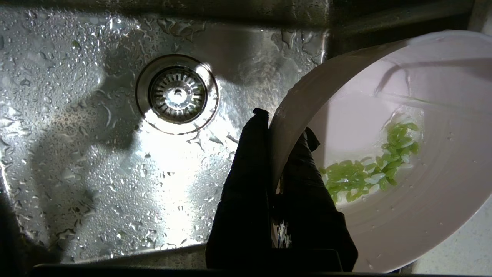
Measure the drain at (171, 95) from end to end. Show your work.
Real span ≈ 12.2 cm
Edge pixels: (137, 102), (217, 87)
Apparent span = √((217 - 137)² + (102 - 87)²) = 81 px
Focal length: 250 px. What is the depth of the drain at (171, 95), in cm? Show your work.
Distance from the camera = focal length · real span / apparent span = 250 · 12.2 / 81 = 37.7 cm
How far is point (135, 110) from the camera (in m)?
0.373
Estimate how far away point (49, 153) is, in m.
0.357
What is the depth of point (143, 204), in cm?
41.9
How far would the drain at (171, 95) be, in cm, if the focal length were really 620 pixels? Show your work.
Distance from the camera = focal length · real span / apparent span = 620 · 12.2 / 81 = 93.4 cm
